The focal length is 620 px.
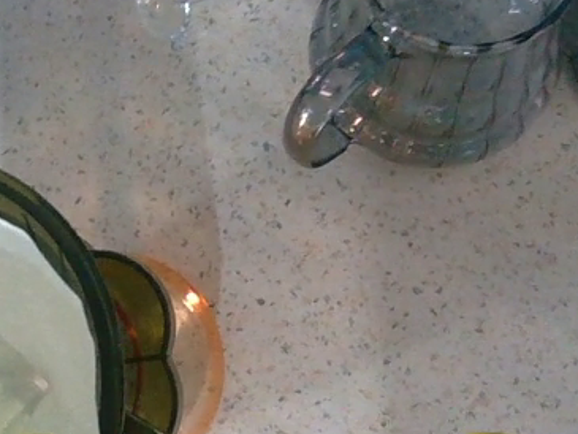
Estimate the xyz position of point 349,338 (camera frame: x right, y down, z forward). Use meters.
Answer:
(0.027, 0.055, 0.282)

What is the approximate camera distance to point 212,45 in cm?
31.4

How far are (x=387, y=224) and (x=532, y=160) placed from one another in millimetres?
72

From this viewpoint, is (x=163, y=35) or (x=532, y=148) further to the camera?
(x=163, y=35)

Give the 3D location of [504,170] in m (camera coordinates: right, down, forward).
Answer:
(0.098, -0.021, 0.292)

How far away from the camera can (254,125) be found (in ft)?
0.997

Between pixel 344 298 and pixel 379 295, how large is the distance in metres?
0.016

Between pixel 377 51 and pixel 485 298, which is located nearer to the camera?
pixel 377 51

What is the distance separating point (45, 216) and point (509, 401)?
220mm

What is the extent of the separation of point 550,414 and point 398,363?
67mm

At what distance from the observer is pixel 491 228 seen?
28.7 centimetres

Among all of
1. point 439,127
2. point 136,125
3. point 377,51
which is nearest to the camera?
point 377,51

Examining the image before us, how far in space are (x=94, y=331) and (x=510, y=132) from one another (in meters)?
0.202

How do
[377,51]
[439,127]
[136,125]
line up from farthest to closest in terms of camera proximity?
[136,125], [439,127], [377,51]

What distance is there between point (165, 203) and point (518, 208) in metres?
0.165

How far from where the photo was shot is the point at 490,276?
0.929ft

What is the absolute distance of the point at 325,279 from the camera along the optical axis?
28.8 centimetres

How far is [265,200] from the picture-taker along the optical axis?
0.973ft

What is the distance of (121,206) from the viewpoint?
11.84 inches

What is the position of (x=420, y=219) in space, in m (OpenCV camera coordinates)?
(0.060, 0.001, 0.290)

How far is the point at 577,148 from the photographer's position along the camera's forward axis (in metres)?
0.292

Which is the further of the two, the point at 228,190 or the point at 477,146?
the point at 228,190

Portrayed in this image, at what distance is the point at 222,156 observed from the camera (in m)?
0.302
